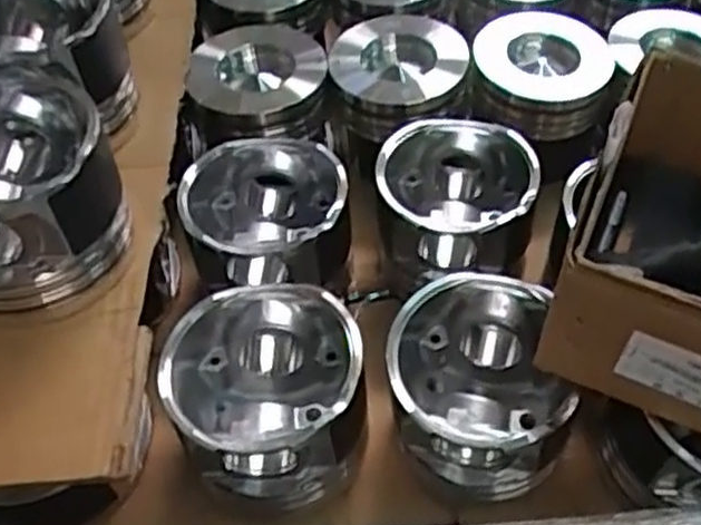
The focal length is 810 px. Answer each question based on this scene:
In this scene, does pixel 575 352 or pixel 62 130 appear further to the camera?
pixel 62 130

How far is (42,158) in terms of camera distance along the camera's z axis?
0.529m

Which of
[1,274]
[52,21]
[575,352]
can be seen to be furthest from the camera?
[52,21]

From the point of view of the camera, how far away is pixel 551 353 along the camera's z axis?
0.438m

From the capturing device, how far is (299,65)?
66.2 centimetres

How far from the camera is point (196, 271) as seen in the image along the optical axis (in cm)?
65.4

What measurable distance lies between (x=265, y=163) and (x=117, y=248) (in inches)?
4.73

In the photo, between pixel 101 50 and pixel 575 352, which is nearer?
pixel 575 352

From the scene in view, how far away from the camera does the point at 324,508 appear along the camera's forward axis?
529 mm

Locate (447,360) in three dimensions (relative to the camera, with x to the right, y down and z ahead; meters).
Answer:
(0.062, 0.062, 0.517)

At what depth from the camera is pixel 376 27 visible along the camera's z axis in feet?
2.218

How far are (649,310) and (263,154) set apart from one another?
31.7cm

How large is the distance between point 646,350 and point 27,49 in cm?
40.9

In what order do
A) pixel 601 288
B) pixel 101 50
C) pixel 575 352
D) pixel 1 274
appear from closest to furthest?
pixel 601 288 → pixel 575 352 → pixel 1 274 → pixel 101 50

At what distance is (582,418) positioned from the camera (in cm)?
50.4

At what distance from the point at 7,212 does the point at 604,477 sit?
0.390m

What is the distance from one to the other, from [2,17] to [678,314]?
1.635 ft

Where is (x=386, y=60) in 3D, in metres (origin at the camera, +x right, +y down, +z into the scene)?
(0.030, -0.168, 0.666)

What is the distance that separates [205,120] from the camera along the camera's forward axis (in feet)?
2.148

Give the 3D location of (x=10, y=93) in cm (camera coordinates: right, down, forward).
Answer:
(-19.5, -9.8, 48.5)

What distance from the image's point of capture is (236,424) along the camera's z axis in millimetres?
457

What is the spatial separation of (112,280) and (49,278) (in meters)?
0.045

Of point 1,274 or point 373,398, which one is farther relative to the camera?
point 373,398
